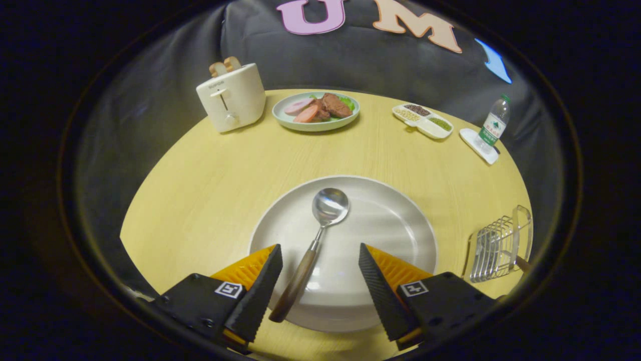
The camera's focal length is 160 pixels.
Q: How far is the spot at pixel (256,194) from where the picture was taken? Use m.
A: 0.240 m
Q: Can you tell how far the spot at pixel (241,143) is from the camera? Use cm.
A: 32.4 cm
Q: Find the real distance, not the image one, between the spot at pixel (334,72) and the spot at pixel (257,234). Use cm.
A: 67.2 cm
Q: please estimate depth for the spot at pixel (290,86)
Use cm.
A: 60.4 cm
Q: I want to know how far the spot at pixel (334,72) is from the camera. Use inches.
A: 19.4 in
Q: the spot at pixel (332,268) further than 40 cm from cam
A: no
